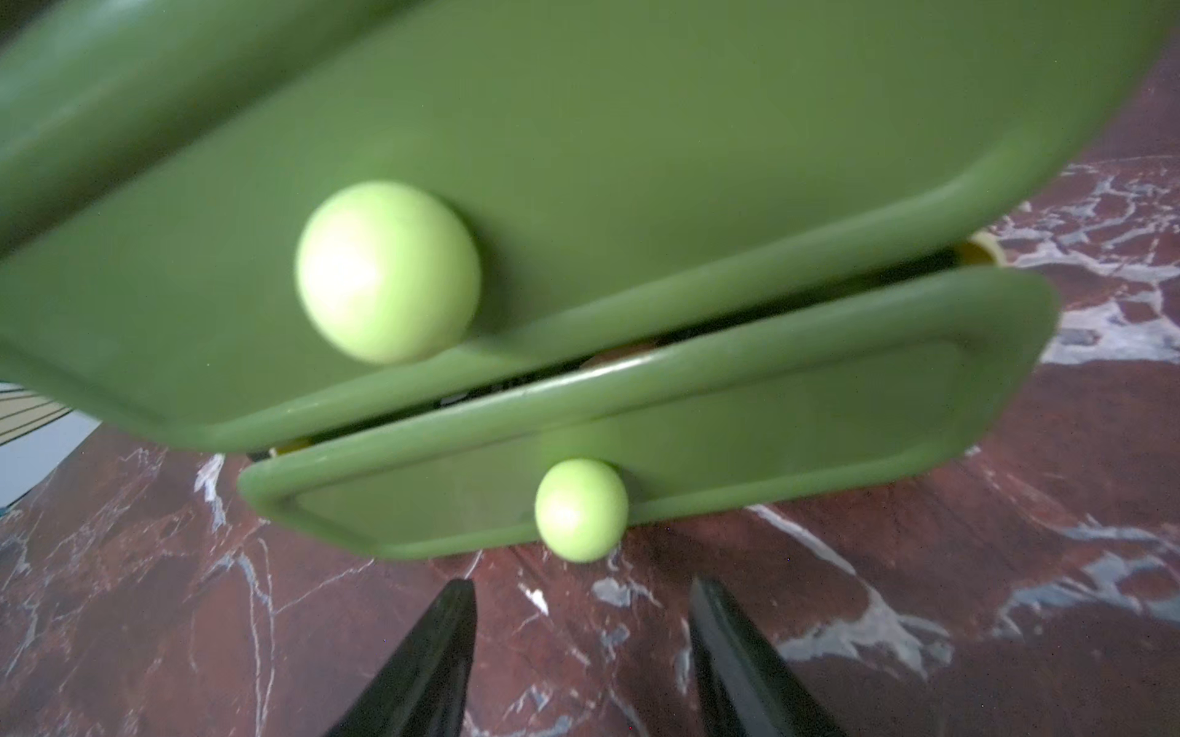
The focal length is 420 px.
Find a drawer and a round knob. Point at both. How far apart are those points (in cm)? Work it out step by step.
Drawer: at (837, 395), depth ~ 8.6 cm
Round knob: at (387, 259), depth ~ 5.4 cm
Offset across the image ~ 8.1 cm
Depth offset = 8.6 - 5.4 = 3.2 cm
Straight-line distance = sqrt(offset across the image**2 + depth offset**2) = sqrt(8.1**2 + 3.2**2) = 8.7 cm
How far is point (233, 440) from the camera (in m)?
0.104
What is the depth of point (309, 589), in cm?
18.0
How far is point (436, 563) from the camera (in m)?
0.163
